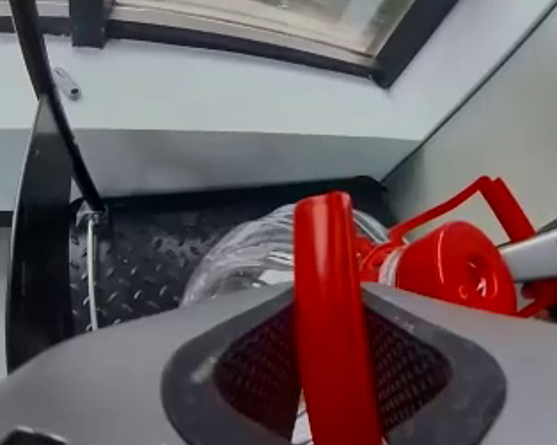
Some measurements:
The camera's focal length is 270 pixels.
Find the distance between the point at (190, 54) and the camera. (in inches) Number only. 22.3
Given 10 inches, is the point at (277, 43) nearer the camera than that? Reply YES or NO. NO
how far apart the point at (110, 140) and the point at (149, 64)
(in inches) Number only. 8.0
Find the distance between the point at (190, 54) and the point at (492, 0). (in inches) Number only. 32.7
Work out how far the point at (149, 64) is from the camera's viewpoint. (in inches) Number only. 19.9
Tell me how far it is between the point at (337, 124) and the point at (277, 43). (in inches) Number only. 11.6
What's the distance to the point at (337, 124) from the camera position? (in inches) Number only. 25.1
